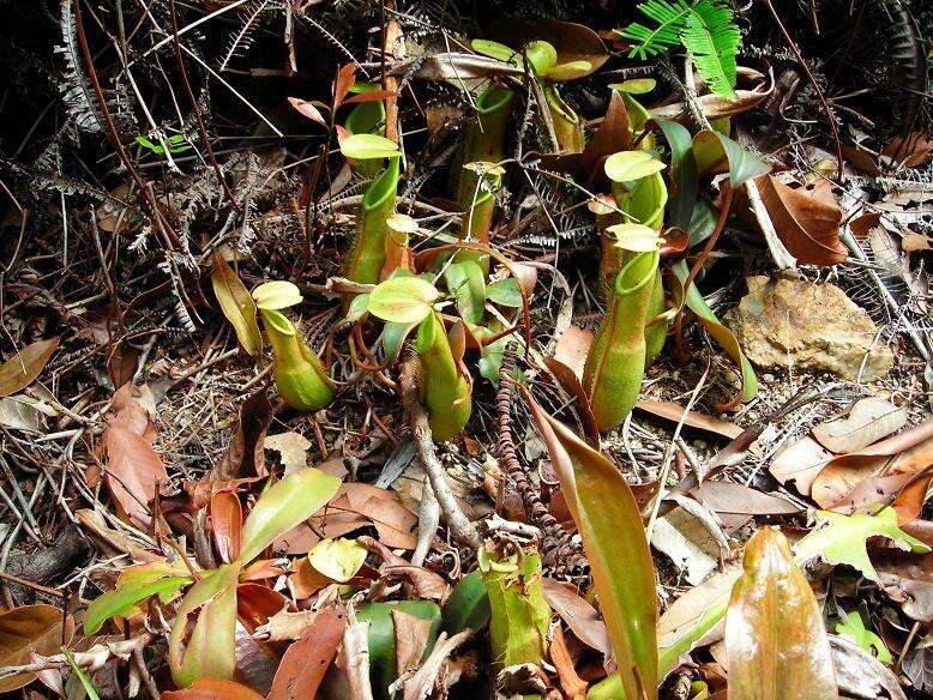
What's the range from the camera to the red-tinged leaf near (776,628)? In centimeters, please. 46.3 centimeters.
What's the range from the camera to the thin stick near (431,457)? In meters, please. 0.623 meters.
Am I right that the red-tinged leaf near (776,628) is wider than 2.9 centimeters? Yep.
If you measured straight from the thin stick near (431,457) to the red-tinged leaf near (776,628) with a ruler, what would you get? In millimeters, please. 239 millimeters.
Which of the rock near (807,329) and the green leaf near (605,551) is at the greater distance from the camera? The rock.
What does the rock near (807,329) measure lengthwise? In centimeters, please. 12.2 centimeters.
